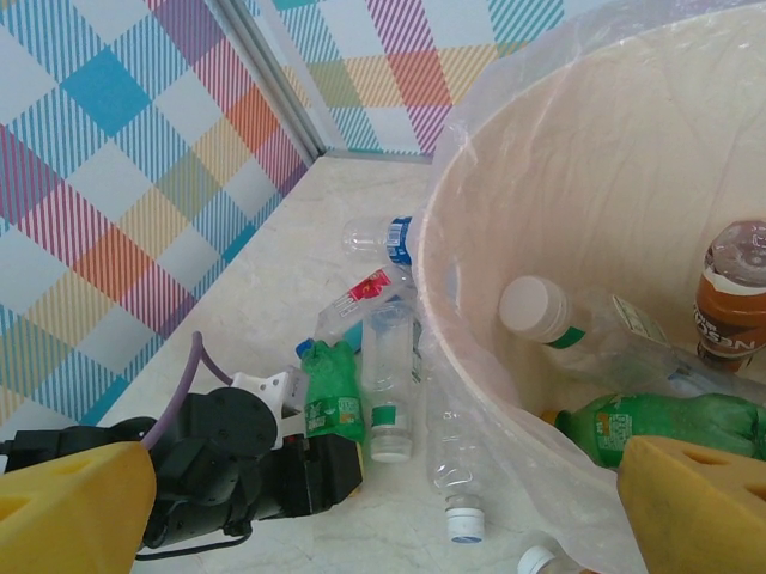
Given the green bottle at 716,421, is the white-capped bottle at 391,328 left or right of it in the image? Left.
For the white-capped bottle at 391,328, the stationary target, which direction must the beige bin at 602,150 be moved horizontally in the image? Left.
In the frame, is the brown bottle at 730,310 to the right or to the left of the white-capped bottle at 391,328? Right.
So the gripper opens to 3 cm. Is the white-capped bottle at 391,328 too wide for it? Answer yes or no. Yes.
Camera-relative depth: does the green bottle at 716,421 move closer or farther to get to the white-capped bottle at 391,328? Farther.
From the camera's viewpoint, does the white-capped bottle at 391,328 sit closer or farther than the brown bottle at 730,310? Farther.
